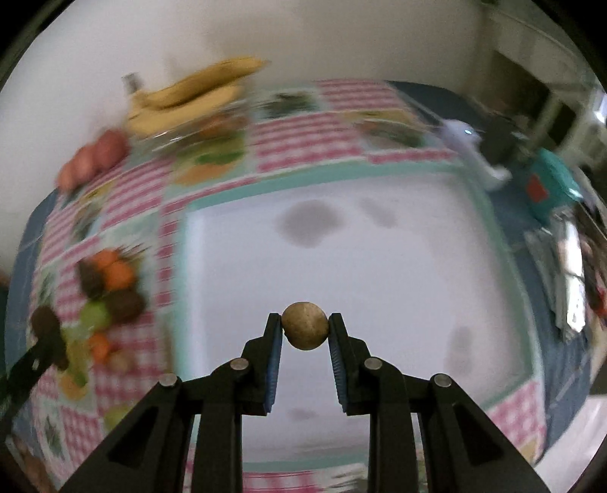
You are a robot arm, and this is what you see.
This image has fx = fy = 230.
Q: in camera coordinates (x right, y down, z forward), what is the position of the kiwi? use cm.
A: (0.1, 3.2, 10.2)
